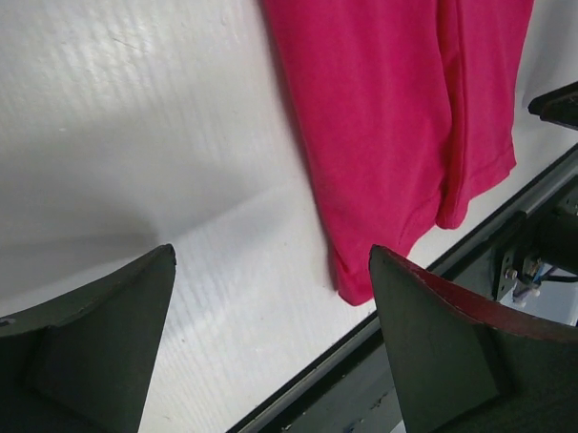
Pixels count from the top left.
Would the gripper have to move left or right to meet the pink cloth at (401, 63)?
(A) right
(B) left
A

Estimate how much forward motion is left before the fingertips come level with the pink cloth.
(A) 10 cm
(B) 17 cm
A

